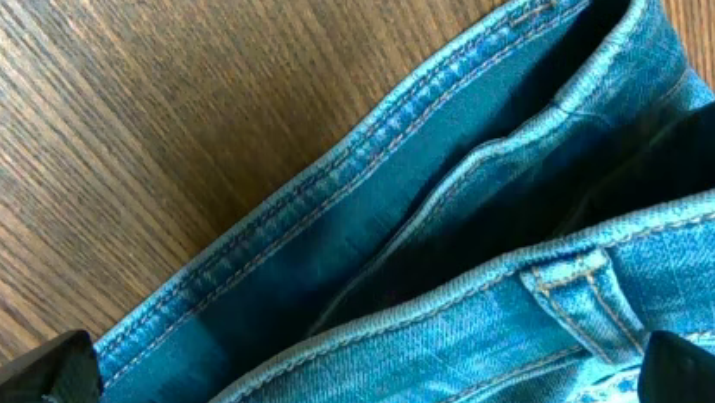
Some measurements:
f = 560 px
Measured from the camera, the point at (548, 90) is 0.13 meters away.
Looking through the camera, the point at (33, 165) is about 0.11 meters away.
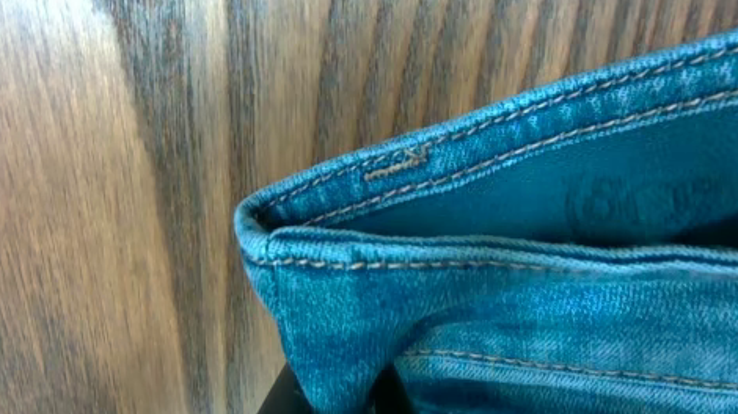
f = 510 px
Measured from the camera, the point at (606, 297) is 0.10 meters away.
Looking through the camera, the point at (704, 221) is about 0.10 meters away.
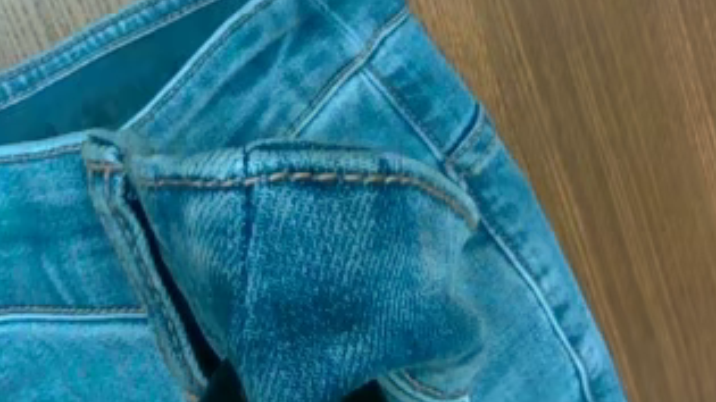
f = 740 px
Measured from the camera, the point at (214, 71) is 0.22 meters away.
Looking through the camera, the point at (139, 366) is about 0.21 meters away.
